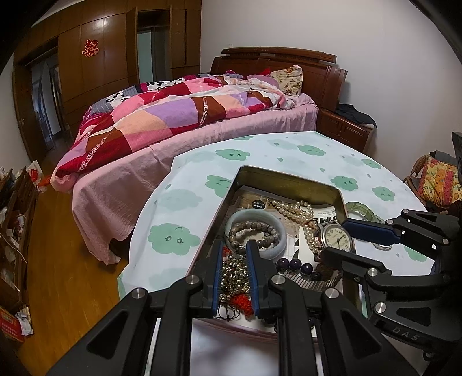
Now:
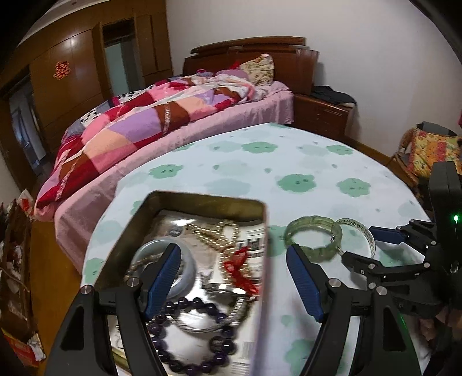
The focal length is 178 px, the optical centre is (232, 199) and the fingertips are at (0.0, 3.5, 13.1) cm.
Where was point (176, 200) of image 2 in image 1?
[260, 178]
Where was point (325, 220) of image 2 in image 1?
[362, 206]
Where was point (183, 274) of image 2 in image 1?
[281, 239]
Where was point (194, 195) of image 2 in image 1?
[283, 175]
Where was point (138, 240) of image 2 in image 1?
[226, 208]
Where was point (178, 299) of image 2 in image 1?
[279, 260]
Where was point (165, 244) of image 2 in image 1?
[257, 214]
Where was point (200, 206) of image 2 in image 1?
[280, 187]
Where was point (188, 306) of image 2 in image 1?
[289, 265]
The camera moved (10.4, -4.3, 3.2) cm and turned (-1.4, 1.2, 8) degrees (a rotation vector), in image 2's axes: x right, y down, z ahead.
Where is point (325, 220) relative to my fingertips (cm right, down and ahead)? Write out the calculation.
In image 1: (362, 206)
Lens distortion: too large to triangulate
Estimated depth ≈ 20.6 cm
Right of the camera ≈ 11.9 cm
Down from the camera ≈ 2.7 cm
From the fingertips = (right, down, depth) - fingertips = (11.9, 2.7, 20.6) - (0.0, 3.5, 13.1) = (11.9, -0.8, 7.5) cm
If I closed now, would that point be between the fingertips? no
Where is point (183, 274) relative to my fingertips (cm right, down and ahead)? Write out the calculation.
In image 1: (281, 239)
Lens distortion: small
Without the rotation = (281, 239) rotated by (1.4, -1.2, -8) degrees = (282, 227)
Disparity in x = 282 - 183 = 99 px
Pixels from centre = 282 - 232 = 50 px
Depth = (focal length * move right - pixels from centre * move ahead) / disparity = (178 * 10.4 - 50 * 3.2) / 99 = (1851.2 - 160) / 99 = 1691.2 / 99 = 17.1 cm
Right of the camera ≈ -5.2 cm
Down from the camera ≈ 7.9 cm
From the fingertips = (right, down, depth) - fingertips = (-5.2, 7.9, 17.1) - (0.0, 3.5, 13.1) = (-5.2, 4.4, 4.0) cm
If I closed now, would that point be between the fingertips? no
